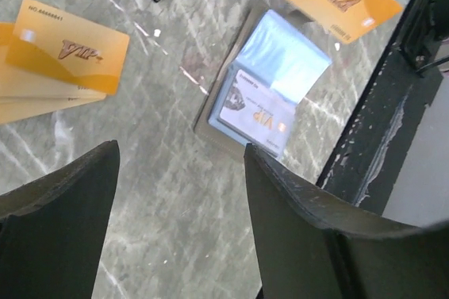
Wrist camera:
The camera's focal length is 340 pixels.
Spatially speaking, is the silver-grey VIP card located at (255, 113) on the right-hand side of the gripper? Yes.
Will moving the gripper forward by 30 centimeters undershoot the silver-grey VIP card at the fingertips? No.
